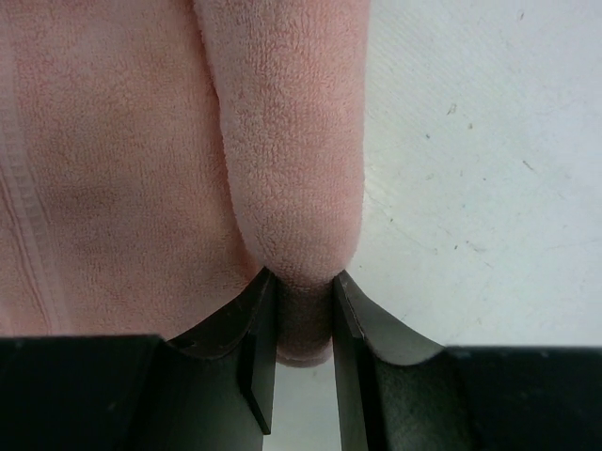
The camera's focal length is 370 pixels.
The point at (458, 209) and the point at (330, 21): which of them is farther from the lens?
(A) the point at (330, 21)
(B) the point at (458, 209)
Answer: B
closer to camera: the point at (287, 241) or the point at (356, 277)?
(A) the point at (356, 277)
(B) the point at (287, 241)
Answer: B
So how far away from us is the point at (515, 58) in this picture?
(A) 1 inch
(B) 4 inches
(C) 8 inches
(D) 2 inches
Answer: C
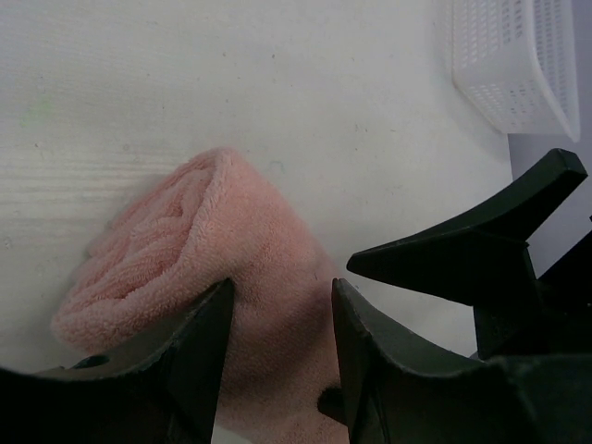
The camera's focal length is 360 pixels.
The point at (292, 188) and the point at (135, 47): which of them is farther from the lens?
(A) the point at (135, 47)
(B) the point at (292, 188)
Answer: B
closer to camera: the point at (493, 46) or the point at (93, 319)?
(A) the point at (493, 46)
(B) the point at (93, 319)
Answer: B
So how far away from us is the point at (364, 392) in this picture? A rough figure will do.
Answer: 3 inches
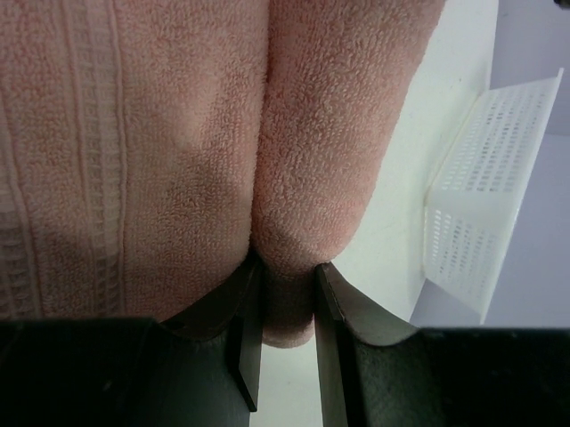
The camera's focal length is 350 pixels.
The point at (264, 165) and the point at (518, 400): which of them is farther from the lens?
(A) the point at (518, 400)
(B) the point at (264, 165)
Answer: B
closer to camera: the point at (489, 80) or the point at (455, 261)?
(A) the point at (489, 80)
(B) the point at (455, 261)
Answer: B
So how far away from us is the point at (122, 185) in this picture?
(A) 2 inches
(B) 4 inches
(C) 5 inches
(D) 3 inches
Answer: B
